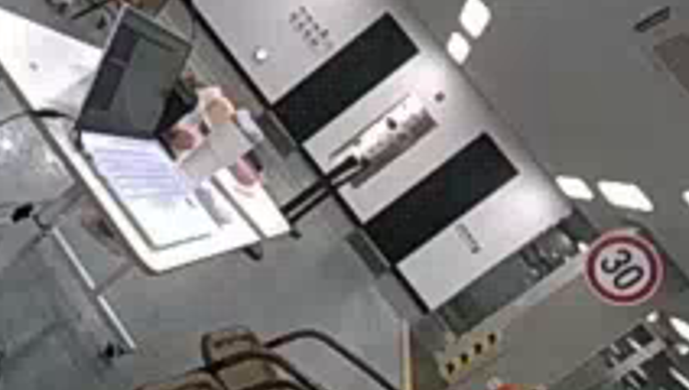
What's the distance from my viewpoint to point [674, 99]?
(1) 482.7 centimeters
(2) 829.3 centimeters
1
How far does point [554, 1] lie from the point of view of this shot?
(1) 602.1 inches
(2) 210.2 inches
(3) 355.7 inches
2
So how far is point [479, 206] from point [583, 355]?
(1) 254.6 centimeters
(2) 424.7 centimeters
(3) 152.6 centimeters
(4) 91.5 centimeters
1
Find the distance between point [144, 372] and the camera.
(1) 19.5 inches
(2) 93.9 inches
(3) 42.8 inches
2
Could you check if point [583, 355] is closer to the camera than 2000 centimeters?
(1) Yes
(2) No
1
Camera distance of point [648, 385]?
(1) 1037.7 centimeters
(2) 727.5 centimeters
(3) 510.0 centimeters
1
